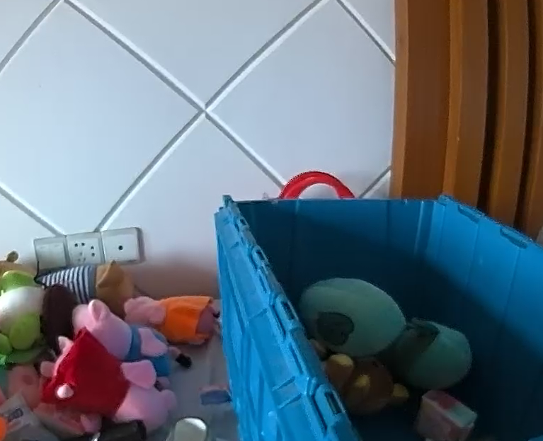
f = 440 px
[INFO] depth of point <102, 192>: 93.5cm
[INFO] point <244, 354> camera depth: 39.9cm
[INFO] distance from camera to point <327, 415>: 20.9cm
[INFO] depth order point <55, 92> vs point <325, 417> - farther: Point <55, 92>
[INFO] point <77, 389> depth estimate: 49.1cm
